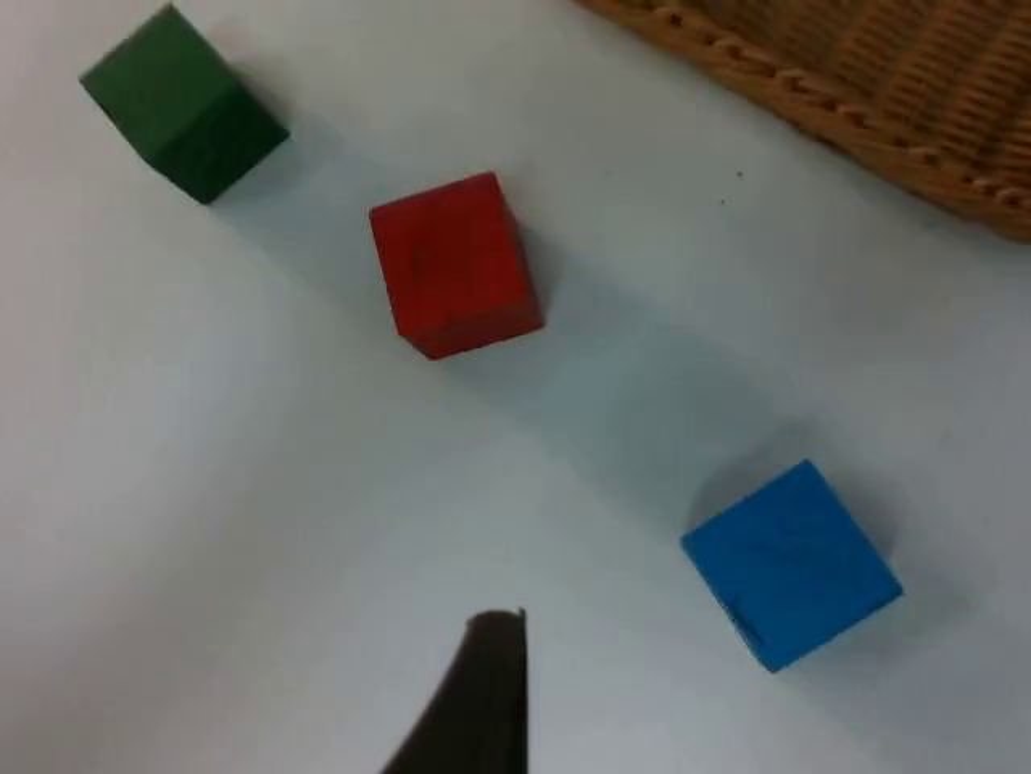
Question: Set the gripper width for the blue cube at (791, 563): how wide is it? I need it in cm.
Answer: around 4.9cm

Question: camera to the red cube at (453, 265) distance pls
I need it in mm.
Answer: around 343mm

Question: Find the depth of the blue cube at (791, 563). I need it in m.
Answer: around 0.309m

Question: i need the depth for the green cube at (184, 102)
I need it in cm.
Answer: around 37.2cm

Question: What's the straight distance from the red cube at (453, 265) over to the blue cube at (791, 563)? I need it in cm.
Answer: around 15.1cm

